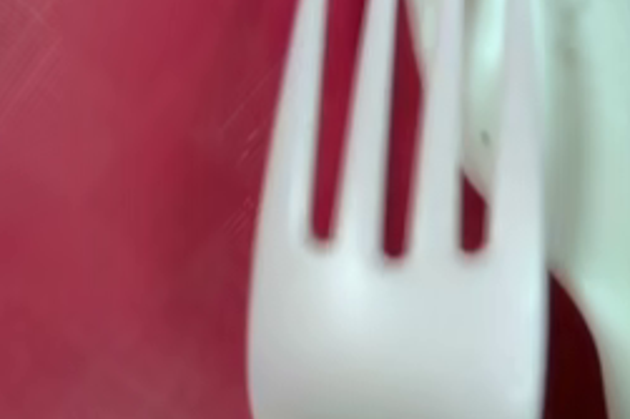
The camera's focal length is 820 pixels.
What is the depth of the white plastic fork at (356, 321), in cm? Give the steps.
Real size ≈ 2.7 cm
Endpoints: (249, 321), (545, 321)
Size in pixels = 545 - 249 = 296 px
Depth = focal length * real size / size in pixels = 820 * 2.7 / 296 = 7.5 cm
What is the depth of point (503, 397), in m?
0.07
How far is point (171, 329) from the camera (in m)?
0.09
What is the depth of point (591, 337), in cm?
8.1
